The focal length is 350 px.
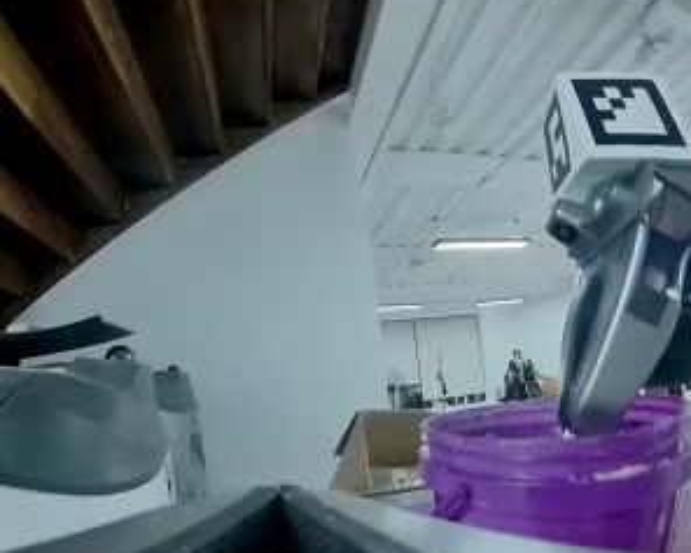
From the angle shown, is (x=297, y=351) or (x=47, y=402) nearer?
(x=47, y=402)

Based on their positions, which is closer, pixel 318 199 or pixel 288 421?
pixel 288 421

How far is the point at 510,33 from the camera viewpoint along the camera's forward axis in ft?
5.492

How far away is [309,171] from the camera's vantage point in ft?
5.581

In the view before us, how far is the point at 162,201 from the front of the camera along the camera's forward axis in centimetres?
141.9

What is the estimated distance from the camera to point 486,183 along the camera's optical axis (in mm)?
2851

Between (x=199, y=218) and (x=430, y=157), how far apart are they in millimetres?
1867

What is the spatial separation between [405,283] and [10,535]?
4385mm

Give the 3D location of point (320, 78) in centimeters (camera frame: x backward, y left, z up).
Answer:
(-175.2, 9.7, 103.7)

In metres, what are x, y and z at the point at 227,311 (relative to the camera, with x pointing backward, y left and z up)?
(-1.433, 0.496, -0.145)

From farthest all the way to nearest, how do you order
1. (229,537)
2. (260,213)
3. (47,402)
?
(260,213)
(47,402)
(229,537)

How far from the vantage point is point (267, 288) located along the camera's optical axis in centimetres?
151.6

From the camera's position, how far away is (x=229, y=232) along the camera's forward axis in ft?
4.941

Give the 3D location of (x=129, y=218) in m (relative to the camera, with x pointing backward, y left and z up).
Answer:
(-1.354, 0.924, 0.277)

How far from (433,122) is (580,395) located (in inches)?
97.31

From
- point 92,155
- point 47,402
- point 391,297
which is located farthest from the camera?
point 391,297

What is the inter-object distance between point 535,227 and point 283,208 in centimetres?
352.2

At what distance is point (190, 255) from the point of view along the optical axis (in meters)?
1.427

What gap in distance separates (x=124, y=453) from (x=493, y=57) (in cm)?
233.7

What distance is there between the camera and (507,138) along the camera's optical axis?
8.499ft

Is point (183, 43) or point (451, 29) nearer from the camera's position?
point (183, 43)

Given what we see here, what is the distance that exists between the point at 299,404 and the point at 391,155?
1.904 metres

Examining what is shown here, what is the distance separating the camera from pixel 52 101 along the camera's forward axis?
0.771 meters
